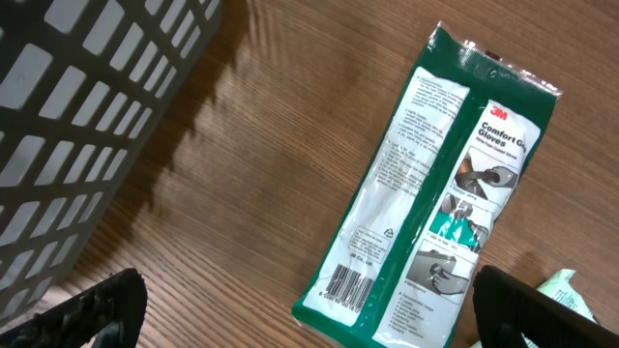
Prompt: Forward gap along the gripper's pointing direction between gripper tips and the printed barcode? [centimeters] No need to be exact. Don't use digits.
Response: thirteen centimetres

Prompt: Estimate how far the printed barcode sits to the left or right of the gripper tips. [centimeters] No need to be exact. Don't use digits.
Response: right: three centimetres

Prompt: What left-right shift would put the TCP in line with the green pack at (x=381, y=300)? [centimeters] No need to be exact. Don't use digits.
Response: right: six centimetres

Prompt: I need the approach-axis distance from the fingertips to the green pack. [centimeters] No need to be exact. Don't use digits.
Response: thirteen centimetres

